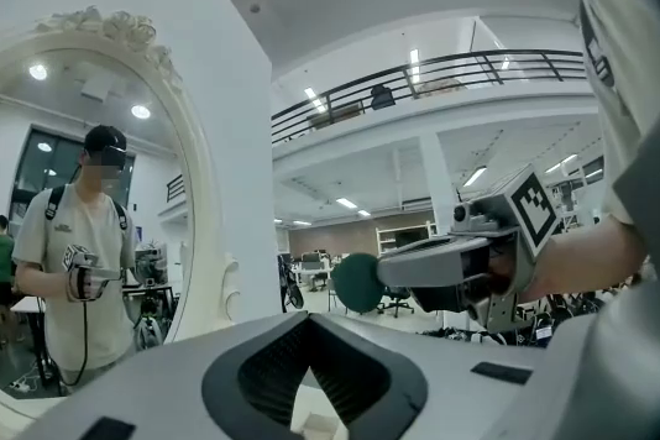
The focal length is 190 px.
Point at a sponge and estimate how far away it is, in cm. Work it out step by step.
Pixel: (357, 282)
Edge pixels: (350, 253), (365, 312)
Size in pixels = sqrt((365 - 350)**2 + (312 - 253)**2) = 61 px
Actual size ~ 5.5 cm
Depth = focal length * actual size / size in pixels = 190 * 5.5 / 61 = 17.1 cm
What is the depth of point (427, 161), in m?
1.967
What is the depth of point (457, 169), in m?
3.427
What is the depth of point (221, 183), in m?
0.383
